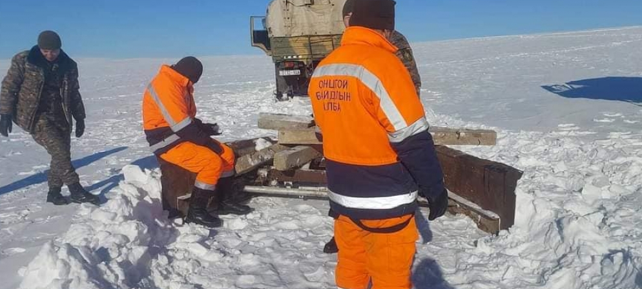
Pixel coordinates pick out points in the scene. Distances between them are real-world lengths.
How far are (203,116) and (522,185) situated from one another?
305 inches

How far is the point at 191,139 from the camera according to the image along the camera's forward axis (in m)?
4.02

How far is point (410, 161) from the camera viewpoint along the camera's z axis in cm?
206

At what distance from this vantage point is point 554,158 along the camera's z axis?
561cm

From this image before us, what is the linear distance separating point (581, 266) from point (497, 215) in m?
0.77

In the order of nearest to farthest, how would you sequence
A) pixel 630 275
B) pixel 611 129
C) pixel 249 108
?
1. pixel 630 275
2. pixel 611 129
3. pixel 249 108

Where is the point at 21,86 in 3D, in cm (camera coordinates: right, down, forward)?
(-278, -53, 455)

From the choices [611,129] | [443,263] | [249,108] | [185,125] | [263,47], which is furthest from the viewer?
[263,47]

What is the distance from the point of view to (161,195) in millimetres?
4338

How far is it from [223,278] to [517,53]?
25801 mm

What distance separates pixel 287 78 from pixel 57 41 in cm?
754

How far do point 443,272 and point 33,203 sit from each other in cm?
413

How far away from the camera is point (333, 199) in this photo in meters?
2.36

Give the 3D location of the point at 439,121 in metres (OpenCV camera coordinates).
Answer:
(2.16, -0.42, 8.75)

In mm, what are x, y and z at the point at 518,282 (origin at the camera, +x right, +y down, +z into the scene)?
(1243, 863, 2984)

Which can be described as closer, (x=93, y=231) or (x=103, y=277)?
(x=103, y=277)

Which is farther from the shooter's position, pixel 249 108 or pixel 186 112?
pixel 249 108

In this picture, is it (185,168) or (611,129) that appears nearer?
(185,168)

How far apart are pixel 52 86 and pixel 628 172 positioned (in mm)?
5696

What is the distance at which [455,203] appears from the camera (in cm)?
405

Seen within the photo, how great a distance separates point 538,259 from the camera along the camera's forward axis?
10.4 feet

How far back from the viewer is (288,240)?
3.83 metres

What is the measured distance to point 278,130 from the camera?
182 inches
